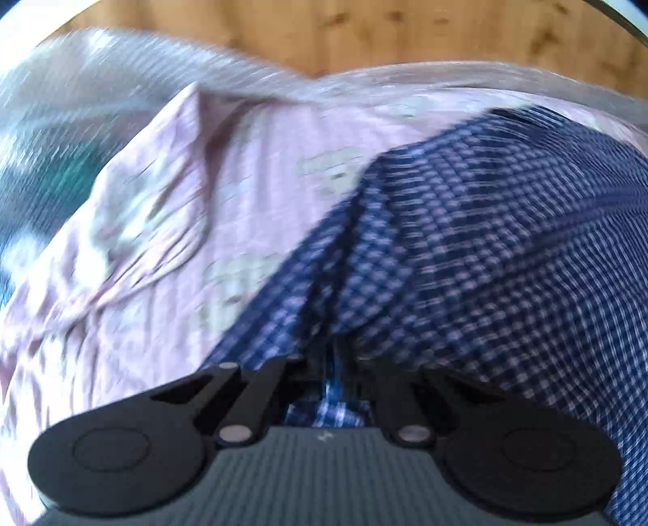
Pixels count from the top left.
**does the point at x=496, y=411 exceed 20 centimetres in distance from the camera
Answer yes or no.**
no

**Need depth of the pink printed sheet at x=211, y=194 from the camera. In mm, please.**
254 millimetres

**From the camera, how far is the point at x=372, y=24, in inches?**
10.1 inches

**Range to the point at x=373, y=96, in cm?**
31.7 centimetres

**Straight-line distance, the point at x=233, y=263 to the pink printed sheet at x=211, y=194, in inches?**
3.2 inches

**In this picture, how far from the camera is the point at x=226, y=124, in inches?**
11.6 inches

